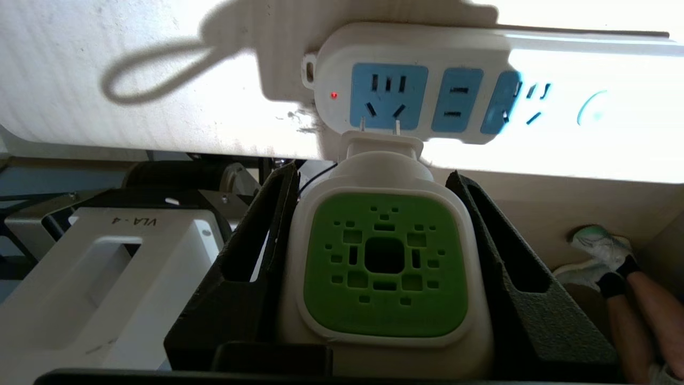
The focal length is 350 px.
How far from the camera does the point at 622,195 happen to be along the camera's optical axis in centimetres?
106.6

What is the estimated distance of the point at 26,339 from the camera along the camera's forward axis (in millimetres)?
291

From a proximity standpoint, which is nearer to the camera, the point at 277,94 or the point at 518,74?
the point at 518,74

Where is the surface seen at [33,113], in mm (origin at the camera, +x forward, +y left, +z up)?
(200, 185, 48)

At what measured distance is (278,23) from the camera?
0.160 meters

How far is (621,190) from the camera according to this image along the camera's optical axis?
3.458ft

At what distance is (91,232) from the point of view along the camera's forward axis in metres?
0.378

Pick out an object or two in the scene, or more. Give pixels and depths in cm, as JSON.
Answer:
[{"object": "power strip", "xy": [454, 79], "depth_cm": 14.9}]

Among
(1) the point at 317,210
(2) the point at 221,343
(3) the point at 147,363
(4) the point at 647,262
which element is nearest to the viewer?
(2) the point at 221,343

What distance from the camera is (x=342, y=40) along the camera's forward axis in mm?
145

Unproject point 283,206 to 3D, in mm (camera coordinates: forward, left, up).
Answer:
(103, 19, -4)

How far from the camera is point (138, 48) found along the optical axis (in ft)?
0.562

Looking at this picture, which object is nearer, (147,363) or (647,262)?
(147,363)

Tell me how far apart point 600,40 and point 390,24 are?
0.088 meters

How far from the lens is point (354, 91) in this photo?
15.5cm

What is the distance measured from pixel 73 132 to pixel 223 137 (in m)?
0.094

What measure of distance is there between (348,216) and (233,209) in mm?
343

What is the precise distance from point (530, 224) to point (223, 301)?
1.307m
